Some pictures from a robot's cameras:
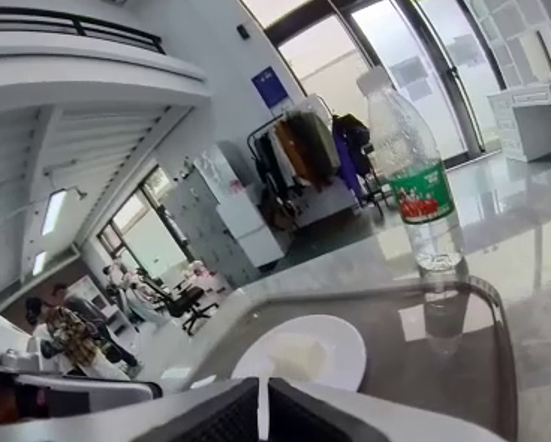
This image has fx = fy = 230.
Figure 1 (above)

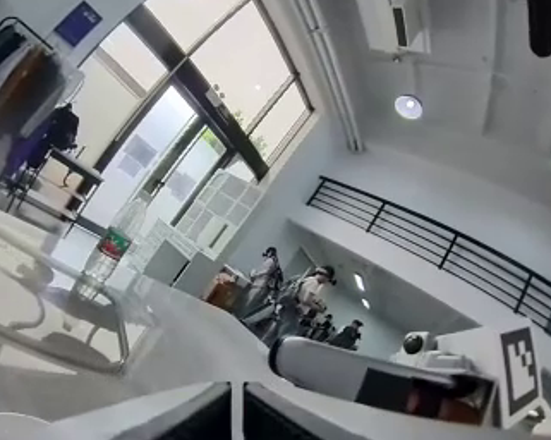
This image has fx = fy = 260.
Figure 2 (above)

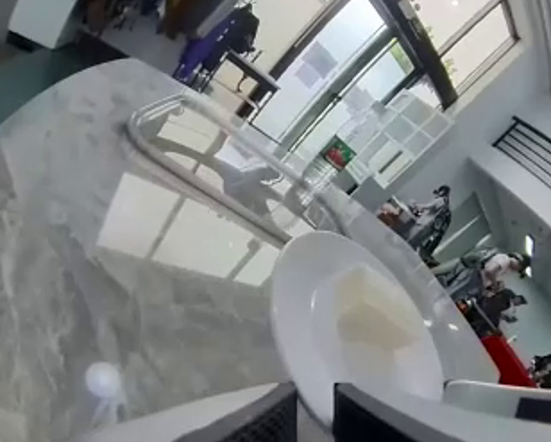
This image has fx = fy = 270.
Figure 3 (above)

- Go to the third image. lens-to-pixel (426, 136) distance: 2.81 metres
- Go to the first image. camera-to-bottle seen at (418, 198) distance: 0.22 metres
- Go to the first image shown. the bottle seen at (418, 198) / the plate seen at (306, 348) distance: 0.21 metres
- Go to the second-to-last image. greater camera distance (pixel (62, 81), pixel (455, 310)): pixel (455, 310)
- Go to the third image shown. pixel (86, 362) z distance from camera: 0.10 metres
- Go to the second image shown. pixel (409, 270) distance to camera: 4.22 metres
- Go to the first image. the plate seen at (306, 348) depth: 0.23 metres
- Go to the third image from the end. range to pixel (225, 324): 0.39 metres
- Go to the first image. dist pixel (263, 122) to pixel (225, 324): 2.87 metres
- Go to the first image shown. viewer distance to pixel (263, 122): 2.86 metres
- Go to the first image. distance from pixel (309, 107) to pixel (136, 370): 4.08 metres
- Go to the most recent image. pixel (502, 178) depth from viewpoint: 3.67 metres
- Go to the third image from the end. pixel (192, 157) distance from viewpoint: 3.27 metres
